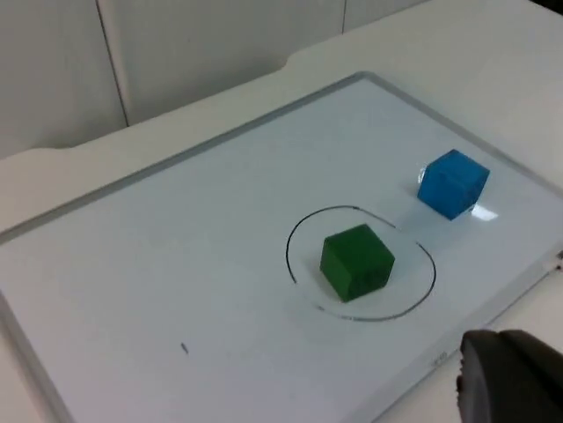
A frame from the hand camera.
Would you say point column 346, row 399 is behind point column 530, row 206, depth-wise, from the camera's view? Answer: no
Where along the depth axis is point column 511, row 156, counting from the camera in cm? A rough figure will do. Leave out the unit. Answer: 70
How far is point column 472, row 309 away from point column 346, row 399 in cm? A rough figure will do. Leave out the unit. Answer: 16
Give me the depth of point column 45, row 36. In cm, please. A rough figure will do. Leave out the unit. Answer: 61
